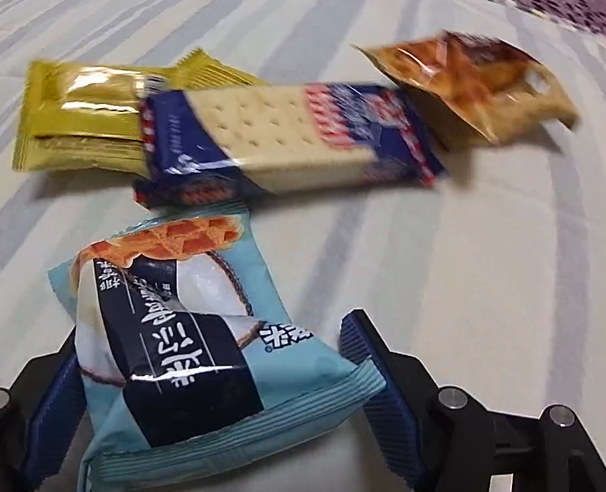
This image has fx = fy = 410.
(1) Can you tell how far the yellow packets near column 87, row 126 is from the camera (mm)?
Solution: 149 mm
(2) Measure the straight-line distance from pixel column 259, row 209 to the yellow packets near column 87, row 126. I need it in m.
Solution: 0.08 m
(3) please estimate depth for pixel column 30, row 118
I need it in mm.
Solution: 142 mm
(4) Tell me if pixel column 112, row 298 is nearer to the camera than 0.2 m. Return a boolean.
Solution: True
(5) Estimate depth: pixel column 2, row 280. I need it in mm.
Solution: 138 mm
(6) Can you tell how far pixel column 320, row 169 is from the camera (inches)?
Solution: 6 in
